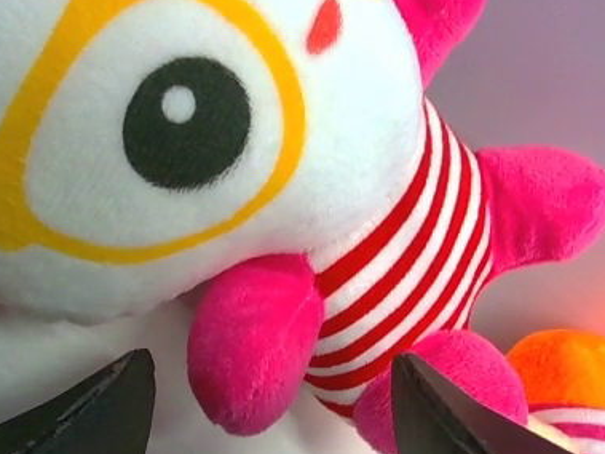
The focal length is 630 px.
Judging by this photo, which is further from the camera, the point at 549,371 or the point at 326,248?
the point at 549,371

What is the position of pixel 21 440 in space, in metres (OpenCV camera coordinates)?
(-0.040, 0.031, 0.087)

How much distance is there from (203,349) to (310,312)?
0.024 m

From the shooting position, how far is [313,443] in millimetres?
198

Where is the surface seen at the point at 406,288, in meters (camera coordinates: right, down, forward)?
(0.025, 0.015, 0.154)

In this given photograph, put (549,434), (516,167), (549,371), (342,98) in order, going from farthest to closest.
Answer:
(549,371) > (549,434) > (516,167) > (342,98)

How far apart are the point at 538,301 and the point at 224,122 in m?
0.187

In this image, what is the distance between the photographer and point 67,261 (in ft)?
0.370

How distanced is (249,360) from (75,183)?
4.6 cm

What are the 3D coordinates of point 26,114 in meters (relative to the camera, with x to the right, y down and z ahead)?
(-0.043, -0.017, 0.099)

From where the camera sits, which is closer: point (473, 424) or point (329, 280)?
point (473, 424)

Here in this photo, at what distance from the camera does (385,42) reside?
4.87 inches

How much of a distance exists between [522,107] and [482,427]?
0.139 m

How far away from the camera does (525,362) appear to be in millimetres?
239

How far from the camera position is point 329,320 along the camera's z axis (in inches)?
5.91

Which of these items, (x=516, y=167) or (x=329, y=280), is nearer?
(x=329, y=280)

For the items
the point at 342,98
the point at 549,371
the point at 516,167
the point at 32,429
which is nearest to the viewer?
the point at 32,429

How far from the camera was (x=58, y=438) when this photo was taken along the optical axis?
0.088 meters

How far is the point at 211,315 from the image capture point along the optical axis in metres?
0.127

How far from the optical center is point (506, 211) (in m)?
0.182

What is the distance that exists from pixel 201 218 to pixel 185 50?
0.029 m

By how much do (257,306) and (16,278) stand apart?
4.6cm

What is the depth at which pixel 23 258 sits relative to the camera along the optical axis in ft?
0.367
